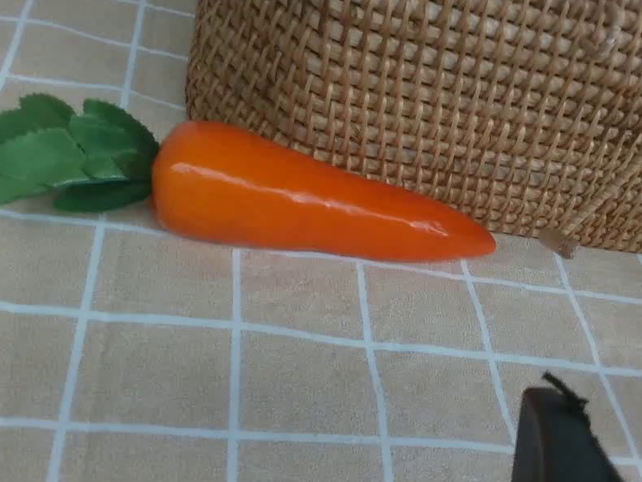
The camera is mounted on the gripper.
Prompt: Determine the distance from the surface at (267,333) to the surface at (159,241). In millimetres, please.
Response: 55 mm

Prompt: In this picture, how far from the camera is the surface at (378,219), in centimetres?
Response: 27.8 cm

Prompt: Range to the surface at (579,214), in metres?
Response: 0.307 m

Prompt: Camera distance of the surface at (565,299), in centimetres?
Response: 31.8 cm

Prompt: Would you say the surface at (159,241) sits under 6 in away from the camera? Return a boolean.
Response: False

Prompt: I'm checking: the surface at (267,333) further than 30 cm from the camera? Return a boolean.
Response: False

